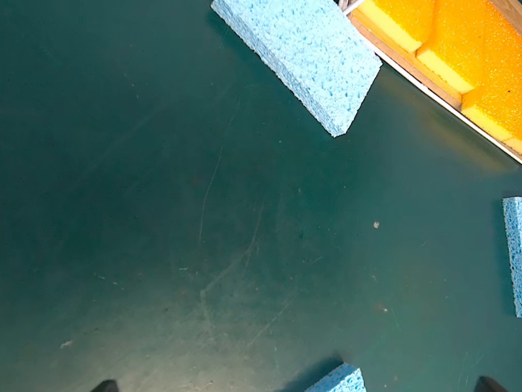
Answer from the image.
Operator: Work out how far left or right the wooden plank @ (x=404, y=60) is from the claw. No need to be exact. Use a full sentence.
Robot: Seen from the wrist camera, the wooden plank @ (x=404, y=60) is offset from the fingertips by 9 cm to the right.
Operator: from the fingertips, is the light blue sponge @ (x=273, y=1) under 9 cm away
Write 1 for yes and 0 for no.
Robot: 0
Operator: How much does the wrist need to advance for the fingertips to be even with the wooden plank @ (x=404, y=60)? No need to be exact. Use a full sentence.
Robot: Along the gripper's pointing direction, the wooden plank @ (x=404, y=60) lies ahead of the fingertips by 24 cm.
Operator: To aim straight at the wooden plank @ (x=404, y=60), how far up or down in the tool frame should the gripper travel? No need to be exact. Use a full sentence.
Robot: Relative to where the jaws point in the wrist view, the wooden plank @ (x=404, y=60) is 4 cm up.
